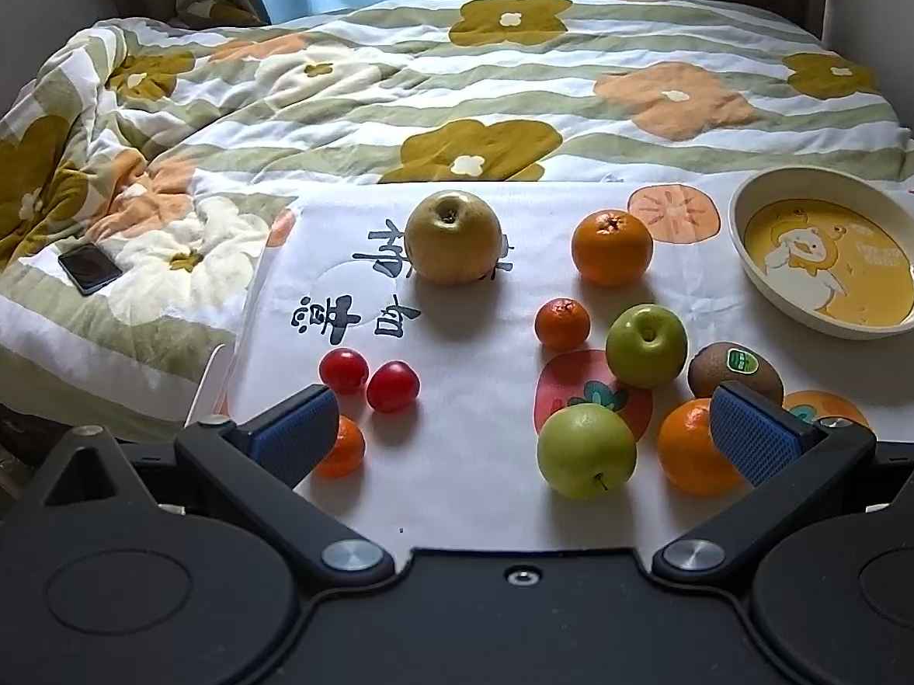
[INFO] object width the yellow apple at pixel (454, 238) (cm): 7.1
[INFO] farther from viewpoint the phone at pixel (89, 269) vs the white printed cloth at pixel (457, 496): phone
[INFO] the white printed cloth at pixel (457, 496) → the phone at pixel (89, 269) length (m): 0.759
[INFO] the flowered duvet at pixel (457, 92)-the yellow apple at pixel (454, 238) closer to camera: yellow apple
